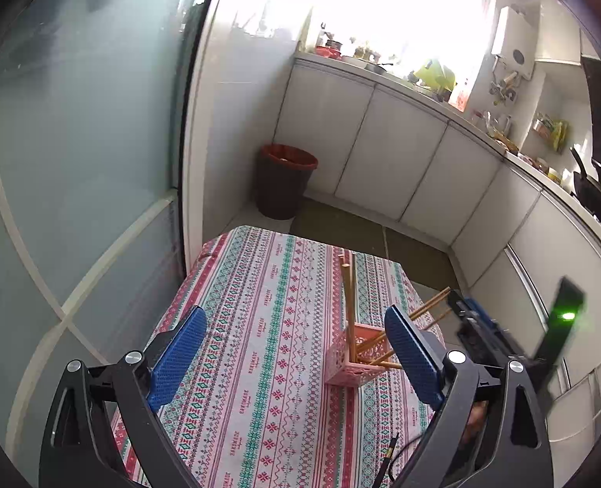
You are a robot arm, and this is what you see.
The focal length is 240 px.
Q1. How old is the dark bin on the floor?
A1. I can't tell its age from a photo.

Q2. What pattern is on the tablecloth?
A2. It has stripes filled with small folk-style motifs in red, green, pink and grey on a pale background.

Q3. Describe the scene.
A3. A gripper with blue pads reaches over a table covered with a patterned cloth, where a small pink basket holds some wooden sticks. Behind it is a kitchen with pale cabinets, a cluttered counter by a bright window and a dark bin on the floor. A second dark device with a green light is on the right.

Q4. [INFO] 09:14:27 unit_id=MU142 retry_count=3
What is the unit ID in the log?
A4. The unit ID is MU142.

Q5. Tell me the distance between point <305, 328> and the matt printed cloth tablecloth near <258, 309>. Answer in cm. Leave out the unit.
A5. 9.7

